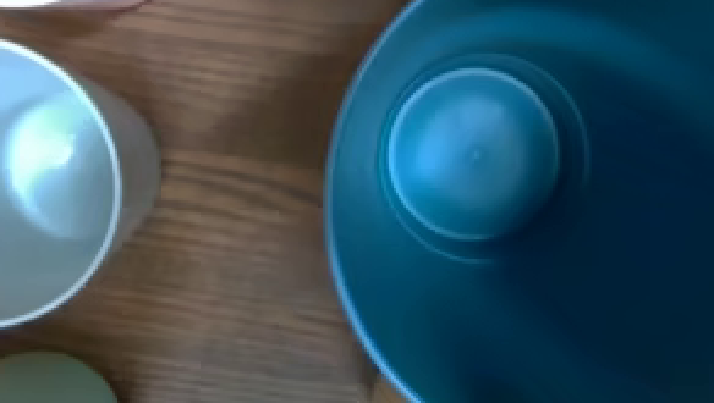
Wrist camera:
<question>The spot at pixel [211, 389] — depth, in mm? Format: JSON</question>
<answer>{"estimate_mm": 305}</answer>
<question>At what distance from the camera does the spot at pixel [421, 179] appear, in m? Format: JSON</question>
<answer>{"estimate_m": 0.291}</answer>
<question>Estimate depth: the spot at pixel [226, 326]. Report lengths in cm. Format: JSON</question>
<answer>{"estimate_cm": 30.2}</answer>
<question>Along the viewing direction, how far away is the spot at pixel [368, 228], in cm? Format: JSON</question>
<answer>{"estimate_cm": 18.8}</answer>
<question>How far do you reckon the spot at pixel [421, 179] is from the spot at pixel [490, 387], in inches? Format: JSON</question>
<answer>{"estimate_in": 5.5}</answer>
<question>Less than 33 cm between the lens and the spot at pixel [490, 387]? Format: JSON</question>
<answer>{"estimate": true}</answer>
